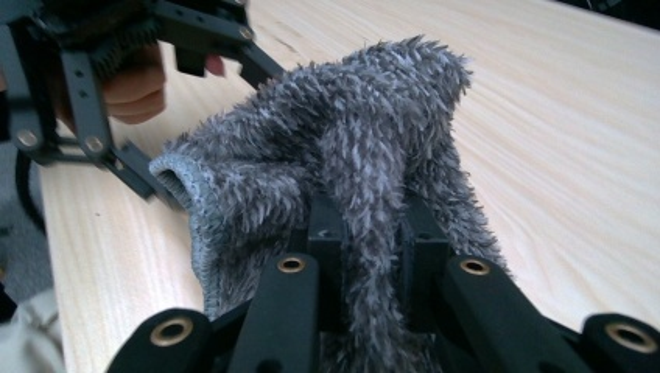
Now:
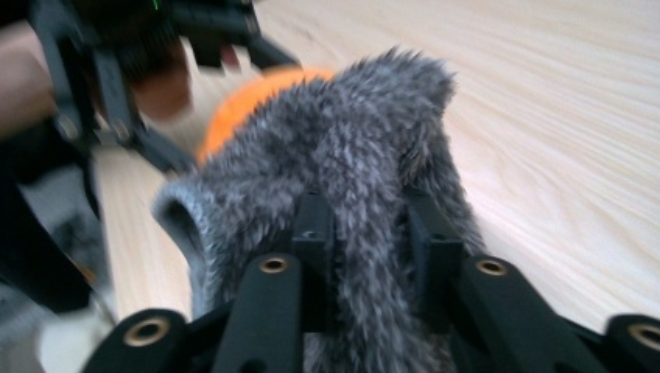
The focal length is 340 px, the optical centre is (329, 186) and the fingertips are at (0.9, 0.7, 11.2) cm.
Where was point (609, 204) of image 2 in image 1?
[573, 256]
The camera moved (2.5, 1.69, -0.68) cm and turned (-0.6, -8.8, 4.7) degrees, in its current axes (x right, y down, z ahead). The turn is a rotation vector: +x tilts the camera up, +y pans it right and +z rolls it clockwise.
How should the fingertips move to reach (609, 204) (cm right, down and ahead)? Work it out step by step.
Match in image 1: (573, 256)
Lens distortion: small
Corrected for the turn = (573, 256) rotated by (0.6, 8.8, -4.7) degrees = (668, 236)
Shift in x = 668 - 609 = 59 px
Pixels from centre = 668 - 329 = 339 px
Depth = (focal length · move right - pixels from centre · move ahead) / shift = (340 · 2.5 - 339 · (-0.68)) / 59 = (850 - (-230.52)) / 59 = 1080.52 / 59 = 18.3 cm
Right of the camera ≈ 15.3 cm
Down from the camera ≈ 1.0 cm
From the fingertips = (right, down, depth) - fingertips = (15.3, 1.0, 18.3) - (0.9, 0.7, 11.2) = (14.4, 0.3, 7.1) cm
Would the fingertips close on that exact spot? no
